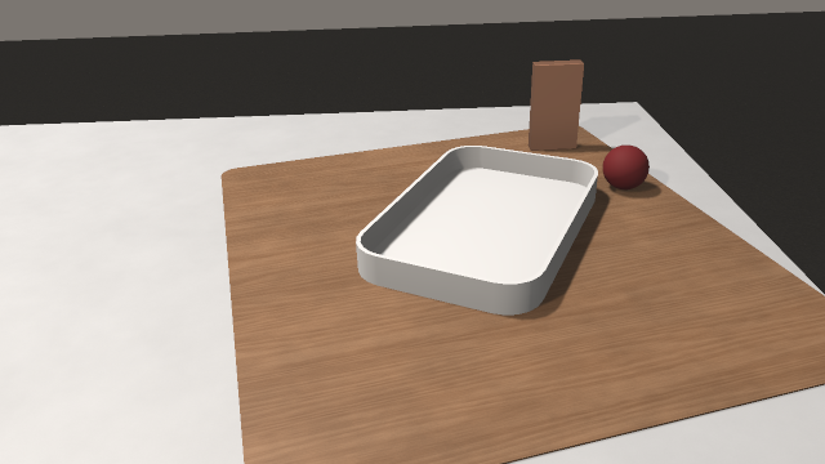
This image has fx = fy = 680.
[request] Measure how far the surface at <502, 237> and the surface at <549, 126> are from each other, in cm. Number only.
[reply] 20
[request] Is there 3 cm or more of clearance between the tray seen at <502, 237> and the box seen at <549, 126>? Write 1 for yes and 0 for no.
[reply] 1
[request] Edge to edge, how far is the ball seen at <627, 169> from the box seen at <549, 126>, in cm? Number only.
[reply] 8
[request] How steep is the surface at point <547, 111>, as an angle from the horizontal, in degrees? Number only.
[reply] 90
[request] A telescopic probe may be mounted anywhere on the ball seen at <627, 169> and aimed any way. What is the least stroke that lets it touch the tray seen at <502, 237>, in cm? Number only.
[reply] 1
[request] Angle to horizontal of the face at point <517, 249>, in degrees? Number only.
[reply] 0
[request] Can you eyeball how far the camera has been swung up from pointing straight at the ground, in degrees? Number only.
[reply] 61
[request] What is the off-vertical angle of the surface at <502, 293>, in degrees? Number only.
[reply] 0
